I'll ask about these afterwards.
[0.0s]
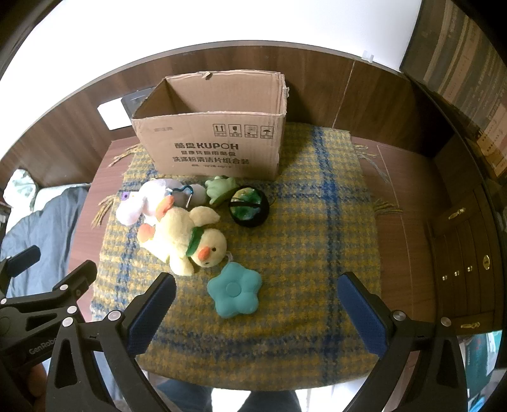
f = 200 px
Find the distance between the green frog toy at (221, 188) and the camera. Roughly 0.310 metres
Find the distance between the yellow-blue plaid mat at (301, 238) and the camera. Roughly 0.308 metres
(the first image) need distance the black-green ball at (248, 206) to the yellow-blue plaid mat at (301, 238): Roughly 0.099 metres
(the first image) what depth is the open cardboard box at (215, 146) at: Roughly 0.284 metres
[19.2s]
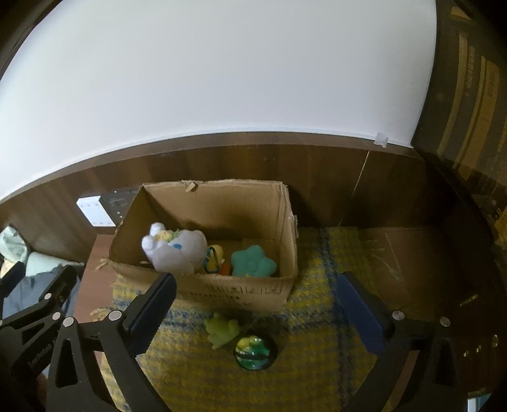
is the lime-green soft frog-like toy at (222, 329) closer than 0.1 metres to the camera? No
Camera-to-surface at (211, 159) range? Roughly 0.270 metres
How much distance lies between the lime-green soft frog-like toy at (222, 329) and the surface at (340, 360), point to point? Roughly 0.194 metres
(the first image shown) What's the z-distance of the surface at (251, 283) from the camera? Roughly 0.246 metres
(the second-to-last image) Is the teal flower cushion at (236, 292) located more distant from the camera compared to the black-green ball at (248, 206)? No
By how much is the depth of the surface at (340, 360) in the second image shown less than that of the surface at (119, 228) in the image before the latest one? 0.091 metres
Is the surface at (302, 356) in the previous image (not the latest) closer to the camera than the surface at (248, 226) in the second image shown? Yes
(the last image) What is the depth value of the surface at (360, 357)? Roughly 0.219 metres
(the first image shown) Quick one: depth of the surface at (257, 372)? Roughly 0.224 metres
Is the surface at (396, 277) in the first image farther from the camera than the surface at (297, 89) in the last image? Yes
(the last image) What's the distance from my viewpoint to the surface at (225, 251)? Roughly 0.354 metres
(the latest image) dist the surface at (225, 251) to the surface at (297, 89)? Roughly 0.302 metres
